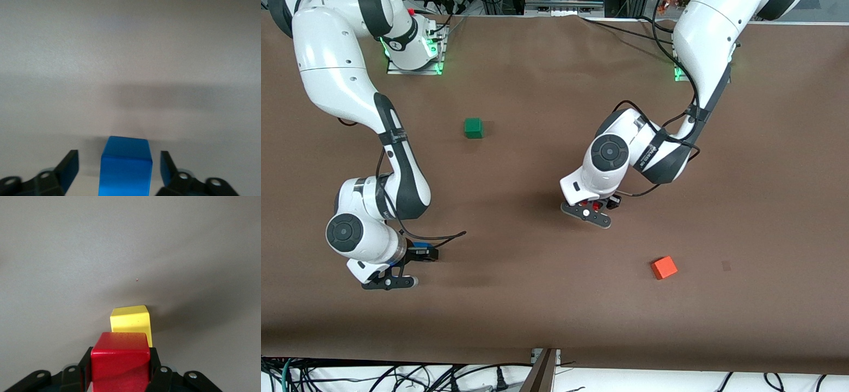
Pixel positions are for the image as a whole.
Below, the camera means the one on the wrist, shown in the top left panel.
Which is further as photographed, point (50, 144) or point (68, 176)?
point (50, 144)

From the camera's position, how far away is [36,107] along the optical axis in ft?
0.640

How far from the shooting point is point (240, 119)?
0.197 meters

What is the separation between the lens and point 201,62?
0.186 meters

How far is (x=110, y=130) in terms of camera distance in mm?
200

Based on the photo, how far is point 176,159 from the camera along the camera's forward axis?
205mm

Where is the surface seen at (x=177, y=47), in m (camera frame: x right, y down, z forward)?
(0.053, -0.060, 0.184)

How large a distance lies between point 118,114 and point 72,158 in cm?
7.7

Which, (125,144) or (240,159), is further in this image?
(240,159)

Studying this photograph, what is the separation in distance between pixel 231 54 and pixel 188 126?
3.91 inches

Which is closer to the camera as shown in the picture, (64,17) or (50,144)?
(64,17)

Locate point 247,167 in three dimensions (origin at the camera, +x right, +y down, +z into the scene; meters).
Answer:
(0.154, 0.092, 0.207)

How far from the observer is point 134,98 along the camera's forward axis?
193 millimetres

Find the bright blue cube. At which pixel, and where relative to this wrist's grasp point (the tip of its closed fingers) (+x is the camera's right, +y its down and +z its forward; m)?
[125,167], offset (0.005, 0.007, -0.010)

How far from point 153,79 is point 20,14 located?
17.0cm

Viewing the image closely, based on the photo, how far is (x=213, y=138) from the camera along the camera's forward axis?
201mm

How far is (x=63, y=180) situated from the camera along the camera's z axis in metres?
0.117

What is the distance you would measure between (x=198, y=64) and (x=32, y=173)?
25.5 centimetres
